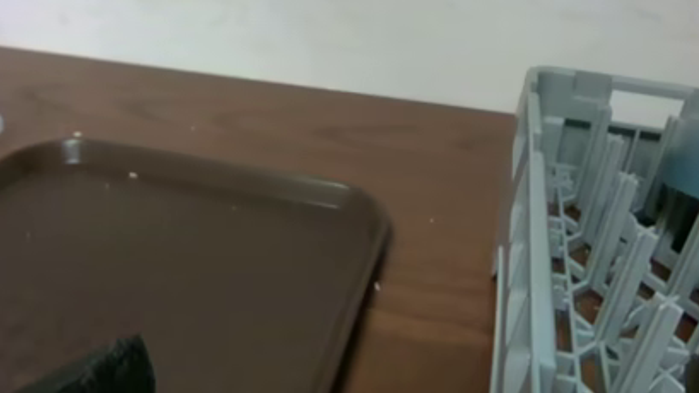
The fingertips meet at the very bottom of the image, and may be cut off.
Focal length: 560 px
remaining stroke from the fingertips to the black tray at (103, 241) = 24.3 cm.
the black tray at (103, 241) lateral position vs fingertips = Left by 20.7 cm.
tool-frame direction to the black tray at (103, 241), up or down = Down.
